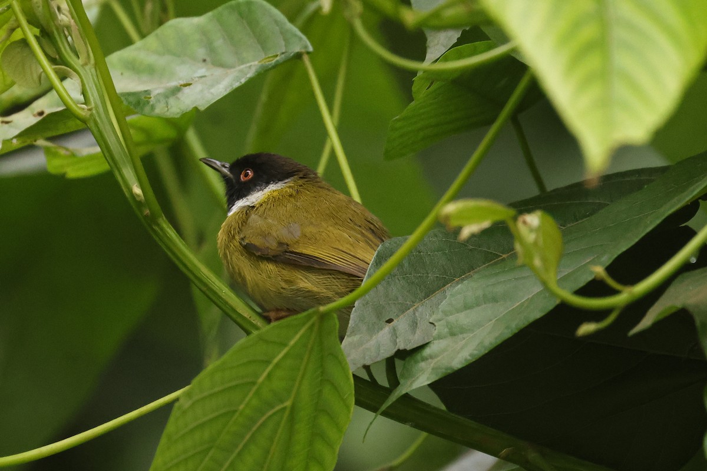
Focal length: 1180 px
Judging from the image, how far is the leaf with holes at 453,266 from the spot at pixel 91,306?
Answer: My estimate is 32.1 centimeters.
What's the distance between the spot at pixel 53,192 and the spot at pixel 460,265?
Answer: Just about 32.2 centimeters.
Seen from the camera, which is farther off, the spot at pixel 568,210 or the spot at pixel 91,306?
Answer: It would be the spot at pixel 91,306.
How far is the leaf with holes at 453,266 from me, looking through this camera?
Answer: The leaf with holes at 453,266 sits about 51.3 centimeters away.
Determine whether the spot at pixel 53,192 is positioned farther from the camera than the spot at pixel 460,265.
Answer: Yes
